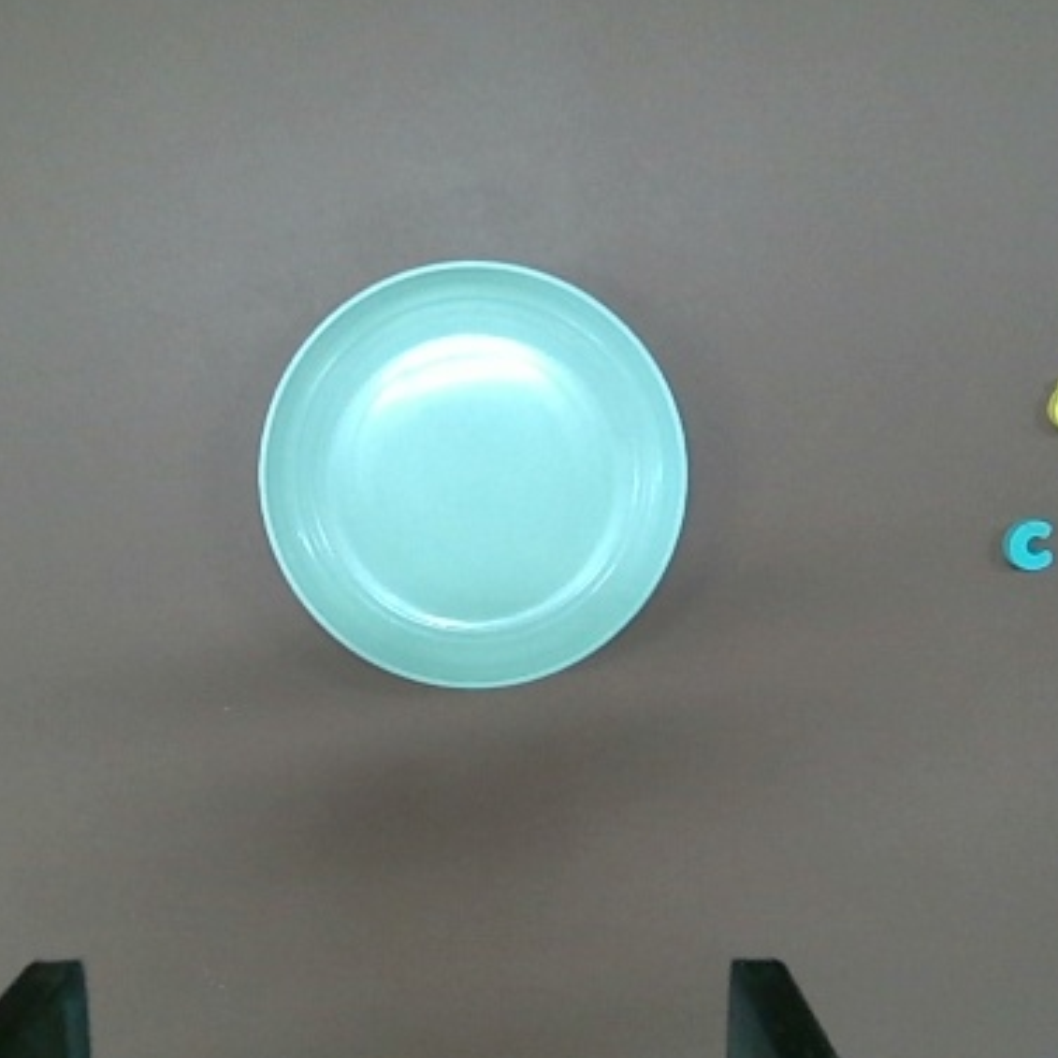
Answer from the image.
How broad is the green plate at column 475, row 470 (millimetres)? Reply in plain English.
To fit around the green plate at column 475, row 470, the fingers should spread 195 mm.
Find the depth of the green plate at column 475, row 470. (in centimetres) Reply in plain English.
From where the picture was taken, the green plate at column 475, row 470 is about 51.7 cm away.
